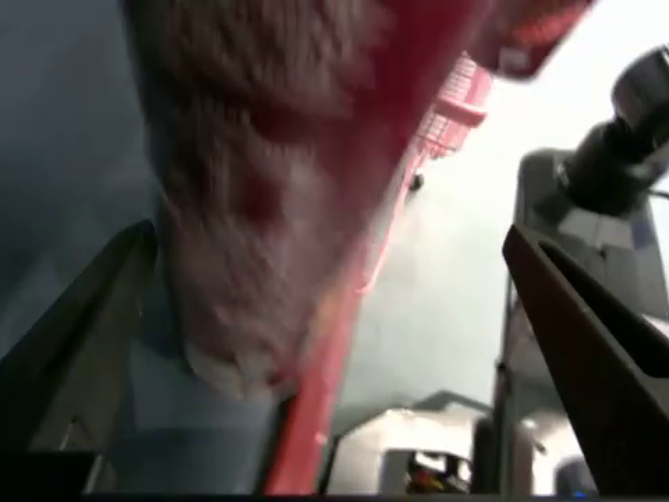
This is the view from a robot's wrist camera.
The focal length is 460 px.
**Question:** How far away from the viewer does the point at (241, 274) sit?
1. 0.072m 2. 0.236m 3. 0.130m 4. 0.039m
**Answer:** 3.

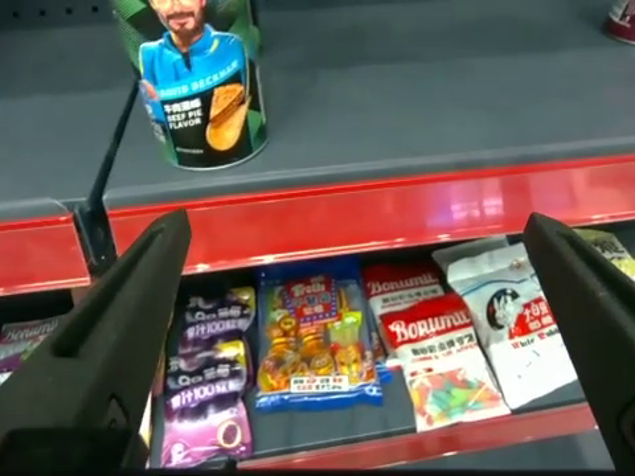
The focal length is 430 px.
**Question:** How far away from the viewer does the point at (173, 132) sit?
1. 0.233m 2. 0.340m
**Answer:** 1.

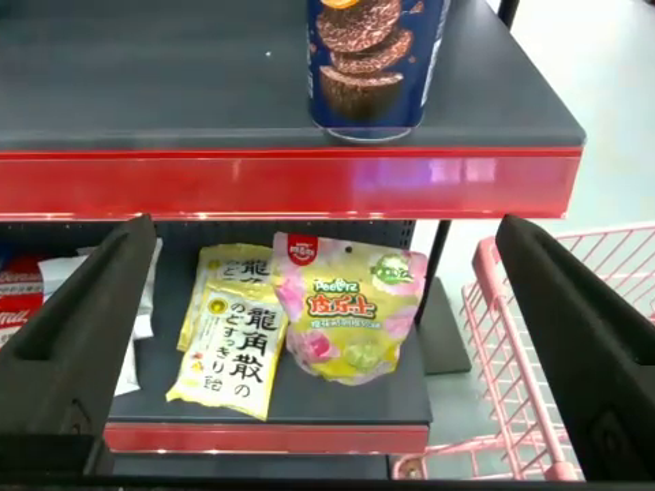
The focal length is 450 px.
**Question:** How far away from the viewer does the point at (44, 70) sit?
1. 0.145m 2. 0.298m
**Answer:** 2.

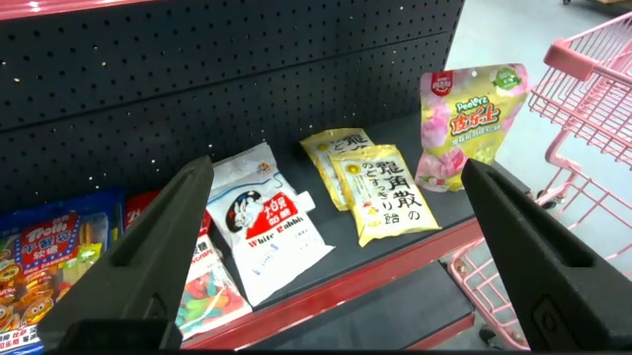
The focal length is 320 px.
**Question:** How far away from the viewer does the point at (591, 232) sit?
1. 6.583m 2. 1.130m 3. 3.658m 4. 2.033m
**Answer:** 2.

